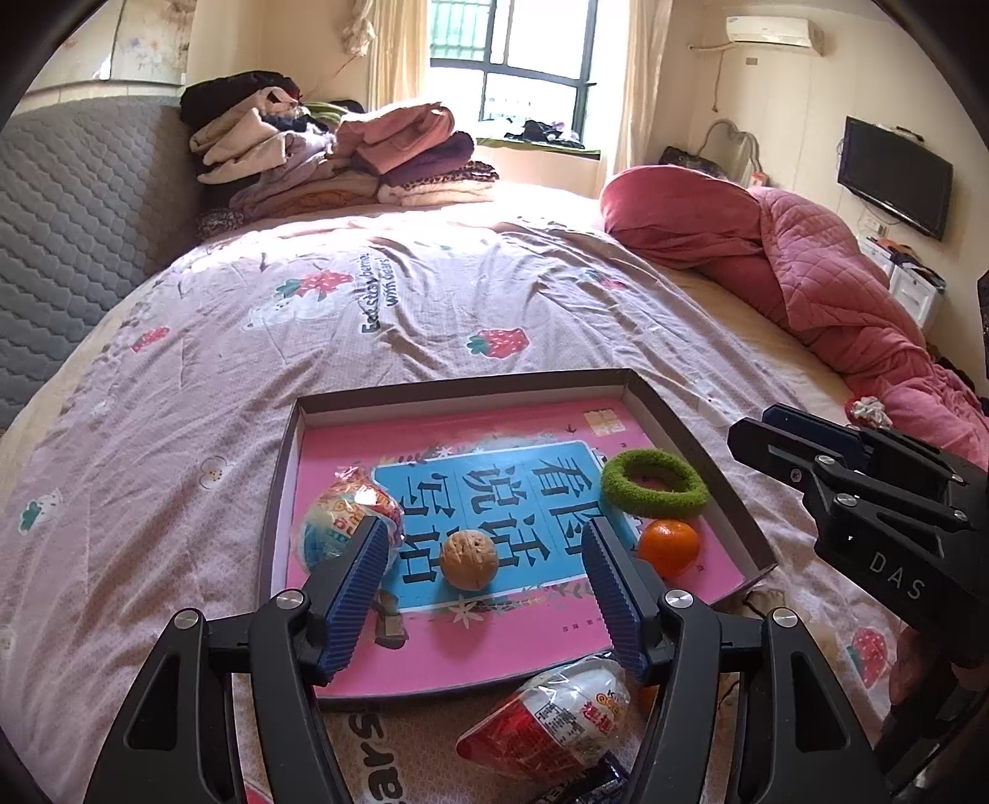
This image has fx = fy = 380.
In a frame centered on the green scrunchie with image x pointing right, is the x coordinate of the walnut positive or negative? Negative
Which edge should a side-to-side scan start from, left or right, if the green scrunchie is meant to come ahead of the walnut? Right
